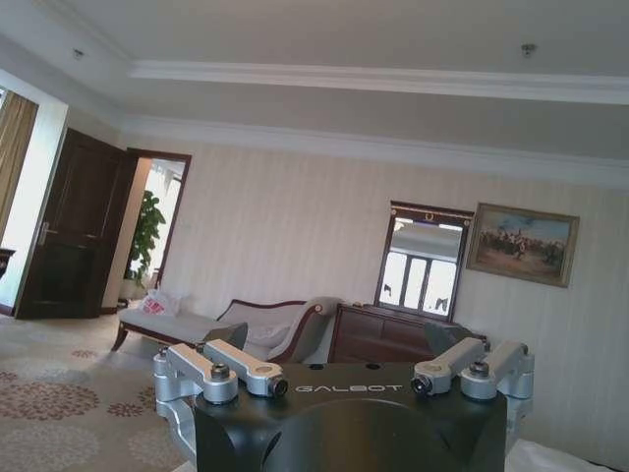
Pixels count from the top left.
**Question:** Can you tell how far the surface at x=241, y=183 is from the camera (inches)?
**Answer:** Its depth is about 166.0 inches.

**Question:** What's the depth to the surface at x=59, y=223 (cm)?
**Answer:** 404.4 centimetres from the camera.

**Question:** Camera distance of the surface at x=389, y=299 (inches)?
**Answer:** It's roughly 141.6 inches from the lens.

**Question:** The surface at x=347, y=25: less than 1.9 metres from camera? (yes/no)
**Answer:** No.

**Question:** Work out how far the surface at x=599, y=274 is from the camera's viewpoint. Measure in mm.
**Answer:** Maybe 3231 millimetres.

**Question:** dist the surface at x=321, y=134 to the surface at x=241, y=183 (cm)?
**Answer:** I'd say 101.4 centimetres.

